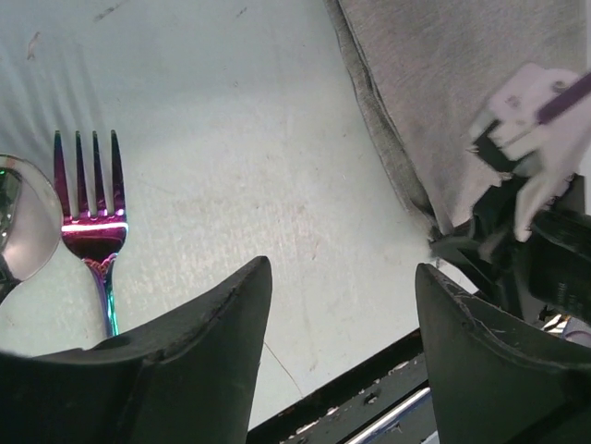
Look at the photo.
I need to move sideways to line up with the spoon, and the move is 5 in left.
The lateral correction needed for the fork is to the left.
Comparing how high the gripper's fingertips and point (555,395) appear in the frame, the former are higher.
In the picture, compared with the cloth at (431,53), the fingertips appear lower.
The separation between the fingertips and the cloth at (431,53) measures 8 in.
